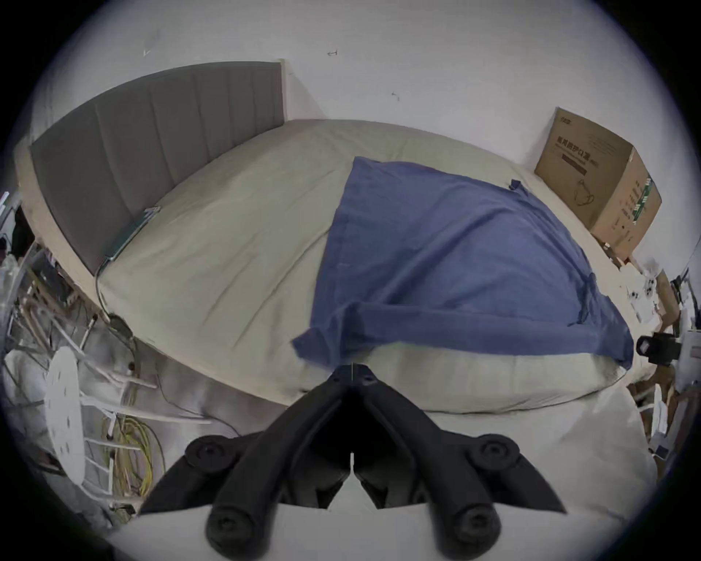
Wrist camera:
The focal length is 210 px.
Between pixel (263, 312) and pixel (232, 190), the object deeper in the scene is pixel (232, 190).
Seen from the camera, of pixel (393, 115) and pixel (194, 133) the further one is pixel (393, 115).
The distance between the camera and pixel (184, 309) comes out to 184 millimetres.
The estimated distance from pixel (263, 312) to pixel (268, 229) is 133 millimetres.
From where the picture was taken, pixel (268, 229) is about 269 millimetres away.
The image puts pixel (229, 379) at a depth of 149 millimetres.
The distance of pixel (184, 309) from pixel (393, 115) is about 1186 millimetres.
